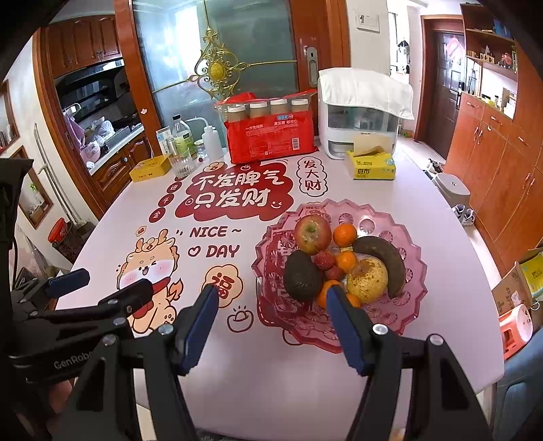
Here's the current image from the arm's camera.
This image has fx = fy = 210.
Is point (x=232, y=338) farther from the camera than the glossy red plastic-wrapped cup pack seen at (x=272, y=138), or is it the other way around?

the glossy red plastic-wrapped cup pack seen at (x=272, y=138)

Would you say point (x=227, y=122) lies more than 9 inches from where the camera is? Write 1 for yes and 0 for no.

1

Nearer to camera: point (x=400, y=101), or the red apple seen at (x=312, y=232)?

the red apple seen at (x=312, y=232)

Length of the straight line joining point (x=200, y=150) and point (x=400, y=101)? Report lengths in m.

about 0.722 meters

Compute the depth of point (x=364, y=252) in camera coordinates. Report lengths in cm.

about 33.4 centimeters

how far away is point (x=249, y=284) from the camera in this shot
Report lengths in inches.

about 14.1 inches

